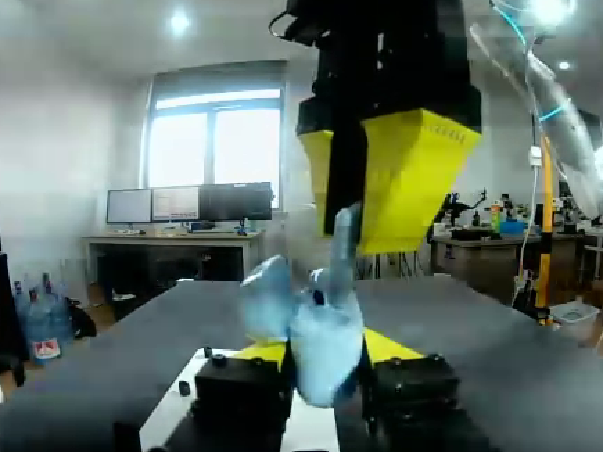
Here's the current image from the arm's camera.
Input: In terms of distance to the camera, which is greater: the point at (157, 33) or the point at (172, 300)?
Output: The point at (157, 33).
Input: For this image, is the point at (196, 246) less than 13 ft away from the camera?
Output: yes
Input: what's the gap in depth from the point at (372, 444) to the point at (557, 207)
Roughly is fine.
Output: 4 ft behind.
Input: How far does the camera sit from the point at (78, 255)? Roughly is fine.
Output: 7 ft, roughly.
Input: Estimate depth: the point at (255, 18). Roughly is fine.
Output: Depth: 7 ft.
